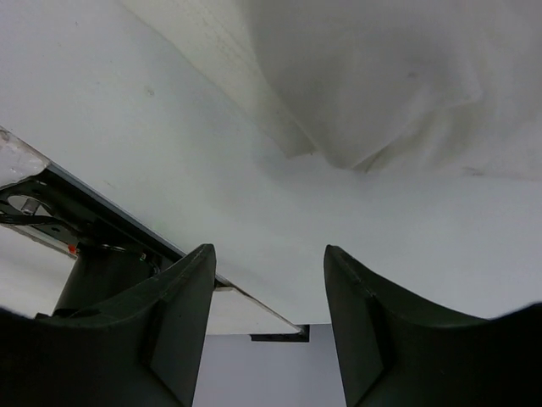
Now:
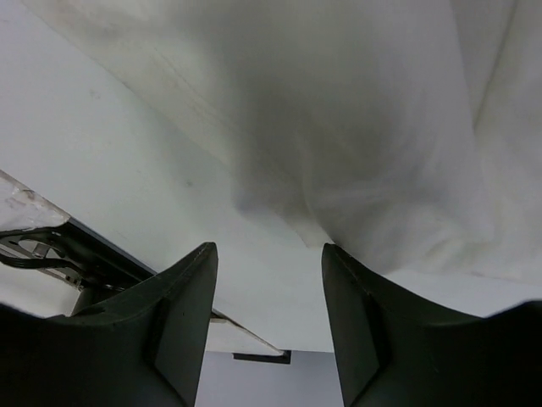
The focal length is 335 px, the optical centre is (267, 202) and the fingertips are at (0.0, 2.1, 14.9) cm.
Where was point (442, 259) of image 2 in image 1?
[431, 148]
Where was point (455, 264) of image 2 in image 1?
[446, 156]
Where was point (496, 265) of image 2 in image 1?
[494, 152]
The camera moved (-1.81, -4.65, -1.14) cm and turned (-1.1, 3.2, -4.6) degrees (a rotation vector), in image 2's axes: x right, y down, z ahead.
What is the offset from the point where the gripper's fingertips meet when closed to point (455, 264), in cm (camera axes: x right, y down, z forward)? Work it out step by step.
In image 1: (446, 156)
Lens distortion: small
With the camera's turn undone = (446, 156) rotated by (1.1, -3.2, 4.6) degrees = (426, 164)
Shift in y = 164 − 264 = -100 px
Pixels from centre = 164 − 202 = -38 px
Depth = (focal length × move down − pixels from centre × move ahead) ÷ shift = (335 × (-4.65) − (-38) × (-1.14)) ÷ (-100) = (-1557.75 − 43.32) ÷ (-100) = -1601.07 ÷ (-100) = 16.0 cm
Right of the camera = (x − centre x) × depth ÷ focal length = (455 − 267) × 16.0 ÷ 335 = 9.0 cm
Down from the camera = (y − centre y) × depth ÷ focal length = (264 − 202) × 16.0 ÷ 335 = 3.0 cm
Offset = (right, down, depth) − fingertips = (9.0, 3.0, 16.0) − (0.0, 2.1, 14.9) = (9.0, 0.9, 1.1) cm
Between the fingers? no
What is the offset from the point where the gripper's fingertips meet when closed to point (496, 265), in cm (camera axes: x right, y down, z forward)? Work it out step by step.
In image 1: (494, 152)
Lens distortion: small
With the camera's turn undone = (494, 152) rotated by (1.1, -3.2, 4.6) degrees = (472, 164)
Shift in y = 164 − 265 = -101 px
Pixels from centre = 164 − 202 = -38 px
Depth = (focal length × move down − pixels from centre × move ahead) ÷ shift = (335 × (-4.65) − (-38) × (-1.14)) ÷ (-101) = (-1557.75 − 43.32) ÷ (-101) = -1601.07 ÷ (-101) = 15.9 cm
Right of the camera ≈ 11.1 cm
Down from the camera ≈ 3.0 cm
Offset = (right, down, depth) − fingertips = (11.1, 3.0, 15.9) − (0.0, 2.1, 14.9) = (11.1, 0.9, 1.0) cm
Between the fingers? no
